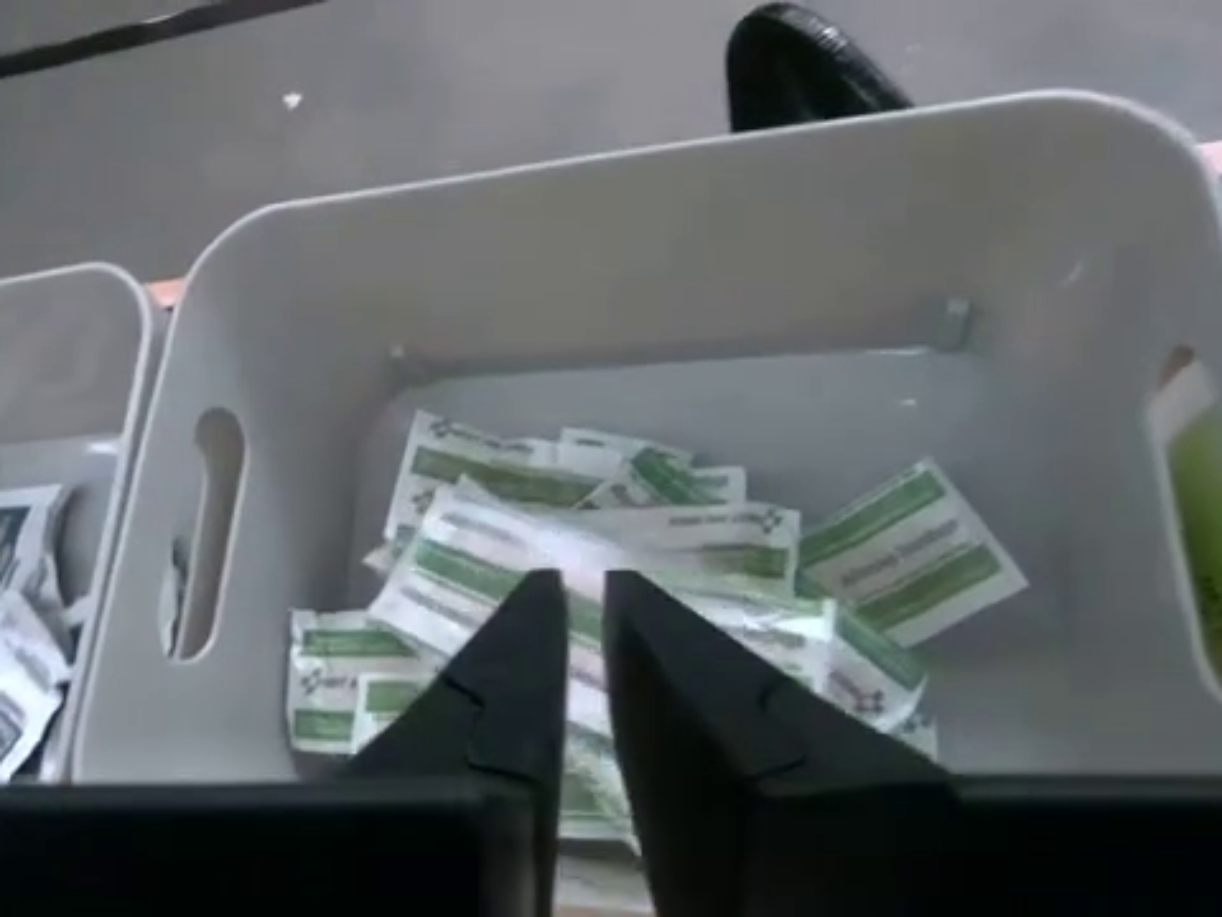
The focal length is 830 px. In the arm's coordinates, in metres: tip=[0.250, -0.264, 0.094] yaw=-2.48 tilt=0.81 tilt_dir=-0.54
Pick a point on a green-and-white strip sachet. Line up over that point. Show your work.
Green-and-white strip sachet: pixel (902, 556)
Going straight down, the gripper lands at: (701, 681)
Error right in the image ≈ 0.047 m
Error up in the image ≈ 0.024 m
Image right, in the arm's axes = (cos(yaw), sin(yaw)) = (cos(-2.48), sin(-2.48)) = (-0.789, -0.614)
Image up, in the arm's axes = (-sin(yaw), cos(yaw)) = (0.614, -0.789)
Move = error right × image right + error up × image up = 0.047 × (-0.789, -0.614) + 0.024 × (0.614, -0.789) = (-0.022, -0.048) m
Goal = tip + move = (0.250, -0.264) + (-0.022, -0.048) = (0.228, -0.312) m
Distance to move = √((-0.022)² + (-0.048)²) = 0.053 m
Already lined up (within 0.02 m)? 0.053 ≥ 0.02, so no
